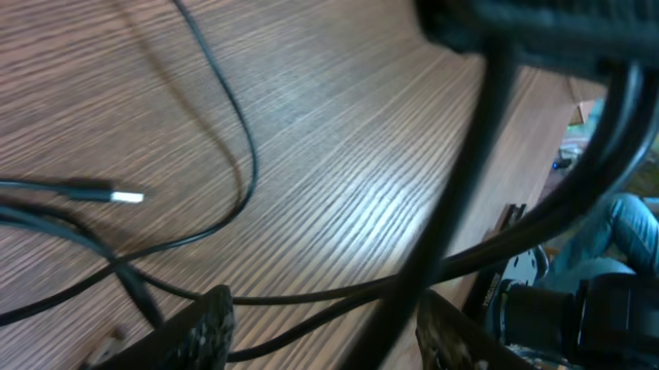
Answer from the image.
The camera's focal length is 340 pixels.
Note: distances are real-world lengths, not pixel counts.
Determine the distance from the point at (223,236) to the point at (105,319).
67 mm
Measure how much further back the point at (235,139) is relative to the plug at (98,192). Don't guess: give "none" if it isn't shown.
47 mm
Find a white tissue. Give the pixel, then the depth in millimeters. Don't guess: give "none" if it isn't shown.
none
